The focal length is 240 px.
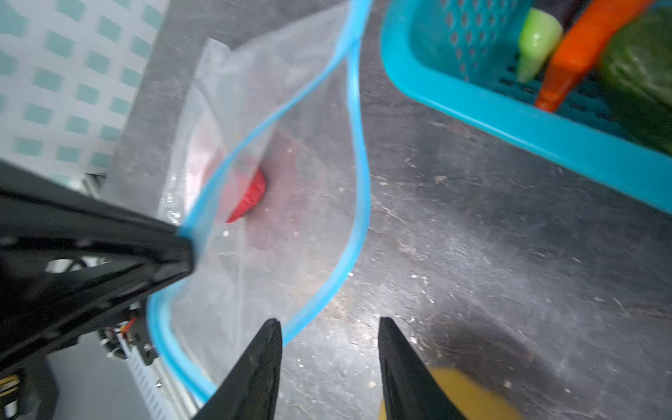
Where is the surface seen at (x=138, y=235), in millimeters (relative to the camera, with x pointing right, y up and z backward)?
(-70, -9, -83)

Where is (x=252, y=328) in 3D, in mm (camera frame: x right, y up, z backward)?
(-96, -126, -273)

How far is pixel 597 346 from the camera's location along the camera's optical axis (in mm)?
155

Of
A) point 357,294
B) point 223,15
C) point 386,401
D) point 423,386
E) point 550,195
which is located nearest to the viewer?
point 423,386

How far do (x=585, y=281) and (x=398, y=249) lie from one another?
11.9cm

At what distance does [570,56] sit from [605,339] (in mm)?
165

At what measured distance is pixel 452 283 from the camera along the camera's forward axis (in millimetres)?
190

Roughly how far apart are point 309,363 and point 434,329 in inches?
4.96

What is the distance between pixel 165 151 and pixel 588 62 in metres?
0.480

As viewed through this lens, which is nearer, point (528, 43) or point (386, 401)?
point (386, 401)

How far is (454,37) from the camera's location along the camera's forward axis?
0.143 metres

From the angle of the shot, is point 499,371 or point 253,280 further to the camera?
point 253,280

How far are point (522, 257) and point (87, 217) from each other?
0.237 m

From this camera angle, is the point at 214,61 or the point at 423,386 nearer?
the point at 423,386

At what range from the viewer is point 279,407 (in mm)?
252

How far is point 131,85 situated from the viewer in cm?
47.1

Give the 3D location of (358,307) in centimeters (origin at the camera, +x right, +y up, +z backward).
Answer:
(2.0, -8.3, -22.1)

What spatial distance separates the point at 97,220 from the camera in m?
0.079

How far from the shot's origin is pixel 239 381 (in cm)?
6.5

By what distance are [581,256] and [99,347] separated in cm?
66.5

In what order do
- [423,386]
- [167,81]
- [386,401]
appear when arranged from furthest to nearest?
1. [167,81]
2. [386,401]
3. [423,386]

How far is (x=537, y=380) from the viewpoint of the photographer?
0.167 metres

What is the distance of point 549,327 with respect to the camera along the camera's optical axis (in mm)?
165
